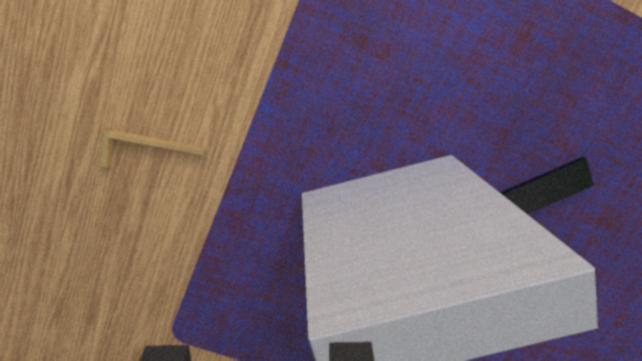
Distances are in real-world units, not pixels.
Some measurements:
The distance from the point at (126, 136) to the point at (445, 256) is 9.7 inches.
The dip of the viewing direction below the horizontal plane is 71 degrees.
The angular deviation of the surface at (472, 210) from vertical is 0 degrees.
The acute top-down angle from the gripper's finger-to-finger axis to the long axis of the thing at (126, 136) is 12 degrees.
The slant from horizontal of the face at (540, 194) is 0 degrees.
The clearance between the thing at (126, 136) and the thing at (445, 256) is 3.2 inches.
